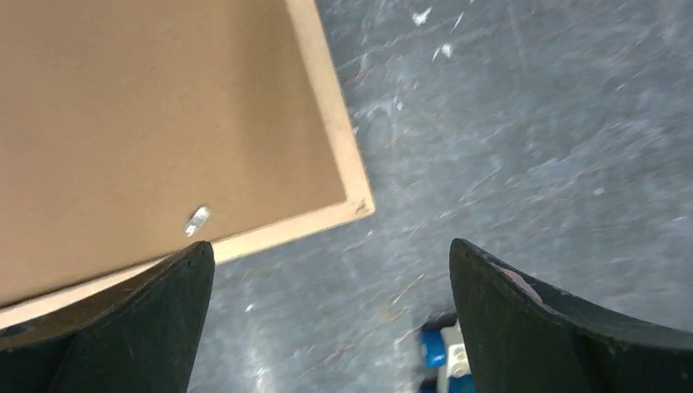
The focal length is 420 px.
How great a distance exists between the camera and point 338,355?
334 mm

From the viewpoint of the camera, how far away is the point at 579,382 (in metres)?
0.071

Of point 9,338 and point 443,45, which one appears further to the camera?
point 443,45

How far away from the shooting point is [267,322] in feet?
1.020

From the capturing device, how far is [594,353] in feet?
0.218

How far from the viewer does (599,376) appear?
6.6cm

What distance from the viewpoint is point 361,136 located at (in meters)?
0.264

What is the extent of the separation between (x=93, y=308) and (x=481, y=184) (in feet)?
0.827

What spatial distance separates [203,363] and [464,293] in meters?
0.260

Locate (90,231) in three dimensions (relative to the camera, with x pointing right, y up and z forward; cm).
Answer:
(-16.5, -2.2, 26.1)

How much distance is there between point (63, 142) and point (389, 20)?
0.202 meters

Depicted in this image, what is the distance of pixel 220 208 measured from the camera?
0.263 m

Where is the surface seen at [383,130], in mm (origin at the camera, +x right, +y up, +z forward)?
(23, 42, 262)

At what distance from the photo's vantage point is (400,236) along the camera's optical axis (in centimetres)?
29.6

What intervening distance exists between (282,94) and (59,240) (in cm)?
17.3

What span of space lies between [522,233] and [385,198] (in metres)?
0.110

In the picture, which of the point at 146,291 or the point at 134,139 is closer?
the point at 146,291

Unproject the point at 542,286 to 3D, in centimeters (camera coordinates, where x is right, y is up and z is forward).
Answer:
(4.6, -2.1, 9.9)

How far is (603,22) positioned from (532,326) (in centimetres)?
24.3

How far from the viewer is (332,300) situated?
1.019 ft

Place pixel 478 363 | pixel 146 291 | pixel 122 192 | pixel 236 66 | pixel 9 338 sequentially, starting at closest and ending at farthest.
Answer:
pixel 9 338 < pixel 146 291 < pixel 478 363 < pixel 236 66 < pixel 122 192

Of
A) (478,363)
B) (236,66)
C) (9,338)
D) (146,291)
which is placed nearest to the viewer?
(9,338)

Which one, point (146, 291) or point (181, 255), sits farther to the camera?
point (181, 255)
